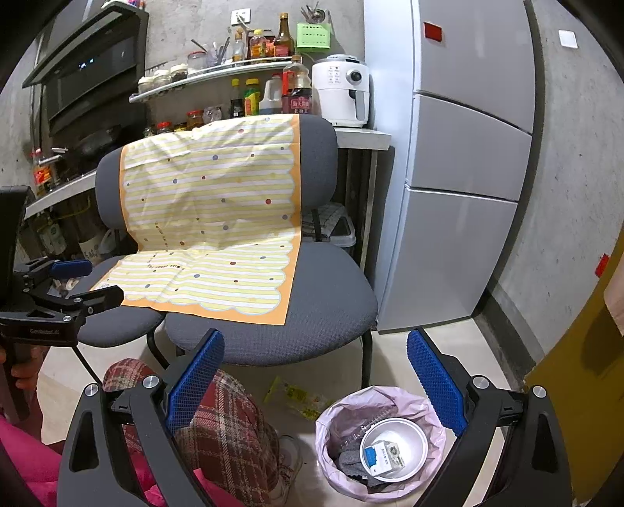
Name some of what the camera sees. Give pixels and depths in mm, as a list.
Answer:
- chair (309,318): 419 mm
- cloth (218,218): 619 mm
- yellow wrapper (300,397): 715 mm
- small carton (384,454): 321 mm

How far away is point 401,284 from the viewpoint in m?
0.786

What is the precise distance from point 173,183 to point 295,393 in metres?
0.753

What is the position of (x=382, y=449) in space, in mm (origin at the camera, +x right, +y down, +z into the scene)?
(123, 332, 330)

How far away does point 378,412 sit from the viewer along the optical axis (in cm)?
45.9

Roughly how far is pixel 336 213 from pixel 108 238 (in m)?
1.175

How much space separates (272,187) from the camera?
60.4cm

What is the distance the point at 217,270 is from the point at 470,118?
775 mm

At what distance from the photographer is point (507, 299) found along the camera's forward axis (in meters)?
0.803

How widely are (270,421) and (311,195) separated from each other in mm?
697

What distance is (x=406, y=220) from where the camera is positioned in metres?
0.642

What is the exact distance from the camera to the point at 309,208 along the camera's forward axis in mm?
648

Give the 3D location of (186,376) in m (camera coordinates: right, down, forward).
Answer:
(-0.048, 0.042, 0.074)

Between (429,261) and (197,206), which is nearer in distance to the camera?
(197,206)

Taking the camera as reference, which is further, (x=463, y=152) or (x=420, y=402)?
(x=463, y=152)

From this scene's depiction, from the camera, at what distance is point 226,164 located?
1.832 feet

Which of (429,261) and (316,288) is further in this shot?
(429,261)

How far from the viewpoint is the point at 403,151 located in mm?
598
